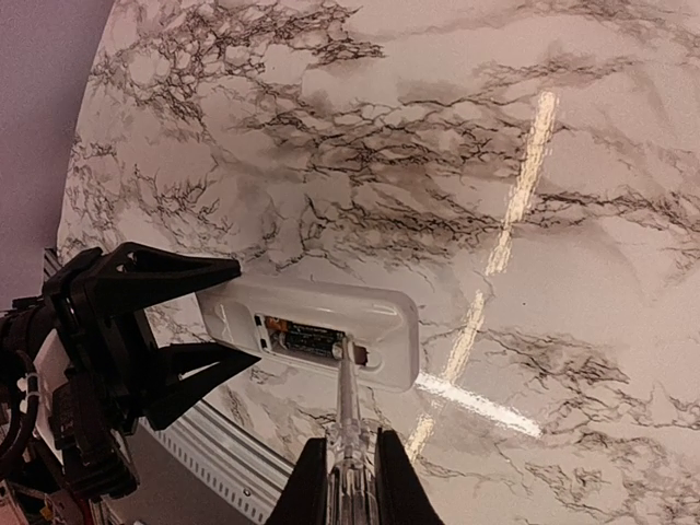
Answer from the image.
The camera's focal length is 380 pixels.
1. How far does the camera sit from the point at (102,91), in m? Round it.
Close to 0.47 meters.
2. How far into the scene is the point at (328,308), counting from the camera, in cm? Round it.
The camera is 16 centimeters from the point at (328,308).
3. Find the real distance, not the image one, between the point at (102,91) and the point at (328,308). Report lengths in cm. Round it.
They're about 57 centimeters apart.
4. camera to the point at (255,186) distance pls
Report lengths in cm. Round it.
Close to 34 centimeters.
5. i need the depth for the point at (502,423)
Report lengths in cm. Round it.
Roughly 25 centimeters.
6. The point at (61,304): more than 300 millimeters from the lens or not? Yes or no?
No.
